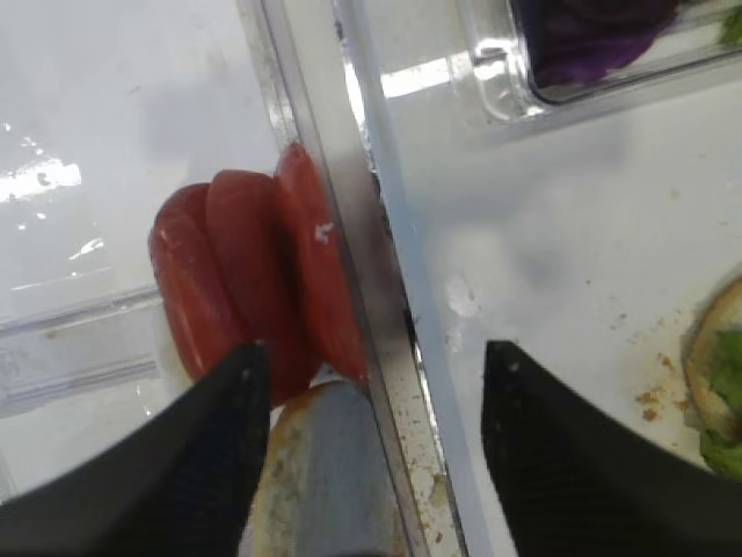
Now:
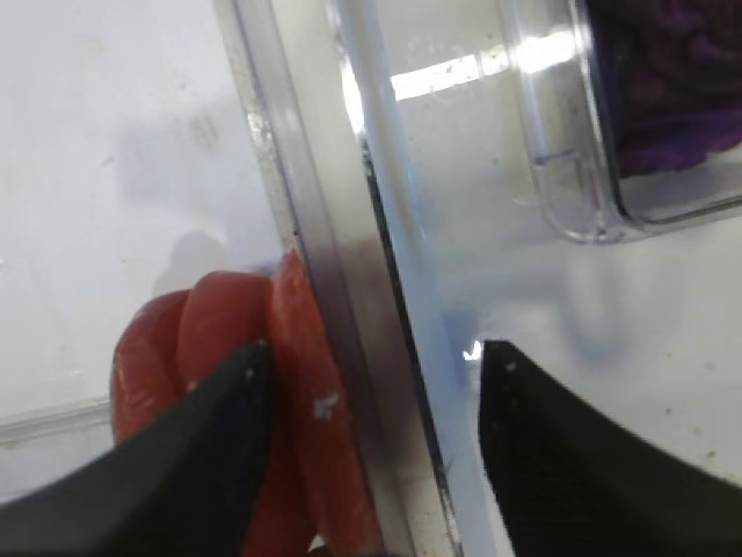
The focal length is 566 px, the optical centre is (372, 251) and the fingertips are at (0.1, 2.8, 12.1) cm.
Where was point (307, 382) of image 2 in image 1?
[312, 217]
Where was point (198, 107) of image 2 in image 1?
[213, 43]
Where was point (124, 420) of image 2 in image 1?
[168, 263]
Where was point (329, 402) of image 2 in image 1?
[327, 228]
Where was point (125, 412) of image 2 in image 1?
[169, 256]
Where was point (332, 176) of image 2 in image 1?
[322, 101]
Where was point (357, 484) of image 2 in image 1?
[350, 312]
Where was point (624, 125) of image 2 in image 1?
[543, 49]
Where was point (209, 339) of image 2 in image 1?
[230, 209]
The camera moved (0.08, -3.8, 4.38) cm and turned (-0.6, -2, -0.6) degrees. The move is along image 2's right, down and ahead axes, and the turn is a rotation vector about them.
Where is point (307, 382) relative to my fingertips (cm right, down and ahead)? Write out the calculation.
Same point in image 1: (312, 217)
Lens distortion: small
Without the rotation = (312, 217) rotated by (0.6, 2, 0.6) degrees = (332, 211)
Shift in y = 211 − 382 = -171 px
Pixels from centre = 211 − 251 = -40 px
Depth = (focal length × move down − pixels from centre × move ahead) ÷ shift = (566 × (-3.8) − (-40) × 4.38) ÷ (-171) = (-2150.8 − (-175.2)) ÷ (-171) = -1975.6 ÷ (-171) = 11.6 cm
Right of the camera = (x − centre x) × depth ÷ focal length = (307 − 372) × 11.6 ÷ 566 = -1.3 cm
Down from the camera = (y − centre y) × depth ÷ focal length = (382 − 251) × 11.6 ÷ 566 = 2.7 cm
Offset = (right, down, depth) − fingertips = (-1.3, 2.7, 11.6) − (0.1, 2.8, 12.1) = (-1.4, -0.1, -0.5) cm
Is that point where the fingertips would close? yes
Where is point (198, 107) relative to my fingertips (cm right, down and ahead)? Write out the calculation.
Same point in image 1: (213, 43)
Lens distortion: small
Without the rotation = (213, 43) rotated by (0.6, 2, 0.6) degrees = (236, 37)
Shift in y = 37 − 107 = -70 px
Pixels from centre = 37 − 251 = -214 px
Depth = (focal length × move down − pixels from centre × move ahead) ÷ shift = (566 × (-3.8) − (-214) × 4.38) ÷ (-70) = (-2150.8 − (-937.32)) ÷ (-70) = -1213.48 ÷ (-70) = 17.3 cm
Right of the camera = (x − centre x) × depth ÷ focal length = (198 − 372) × 17.3 ÷ 566 = -5.3 cm
Down from the camera = (y − centre y) × depth ÷ focal length = (107 − 251) × 17.3 ÷ 566 = -4.4 cm
Offset = (right, down, depth) − fingertips = (-5.3, -4.4, 17.3) − (0.1, 2.8, 12.1) = (-5.4, -7.2, 5.2) cm
Is that point where the fingertips would close? no
